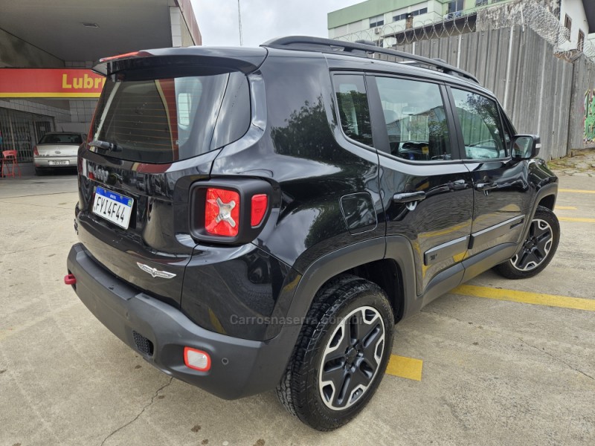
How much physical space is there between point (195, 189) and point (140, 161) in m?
0.41

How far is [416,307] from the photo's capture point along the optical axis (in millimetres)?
2375

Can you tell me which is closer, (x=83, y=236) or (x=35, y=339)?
(x=83, y=236)

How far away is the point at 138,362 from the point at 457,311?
237cm

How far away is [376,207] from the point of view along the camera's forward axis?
1.97 meters

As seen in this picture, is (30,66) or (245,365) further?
(30,66)

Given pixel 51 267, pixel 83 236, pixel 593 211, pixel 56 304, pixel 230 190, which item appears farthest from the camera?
pixel 593 211

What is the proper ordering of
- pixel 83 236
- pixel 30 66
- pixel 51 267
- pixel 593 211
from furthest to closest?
pixel 30 66 > pixel 593 211 > pixel 51 267 > pixel 83 236

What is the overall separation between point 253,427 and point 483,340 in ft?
5.59

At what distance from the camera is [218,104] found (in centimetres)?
165

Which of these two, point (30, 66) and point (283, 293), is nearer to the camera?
point (283, 293)

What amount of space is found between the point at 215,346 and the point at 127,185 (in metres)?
0.81

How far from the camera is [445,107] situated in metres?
2.64

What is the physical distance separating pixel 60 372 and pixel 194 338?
1.40 meters

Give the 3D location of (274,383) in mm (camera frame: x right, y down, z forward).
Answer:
(-94, 667, 1710)

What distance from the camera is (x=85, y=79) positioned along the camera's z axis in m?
12.1

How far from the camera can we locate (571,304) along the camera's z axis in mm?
3391

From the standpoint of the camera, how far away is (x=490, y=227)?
294 centimetres

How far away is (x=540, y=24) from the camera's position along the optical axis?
34.4ft

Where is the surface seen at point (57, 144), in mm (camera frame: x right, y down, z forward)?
(-7667, -2508, 13188)

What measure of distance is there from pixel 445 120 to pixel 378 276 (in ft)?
3.66

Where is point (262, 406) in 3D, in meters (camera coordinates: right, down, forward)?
(-0.19, 0.97, 2.18)

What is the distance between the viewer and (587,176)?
11.4 metres
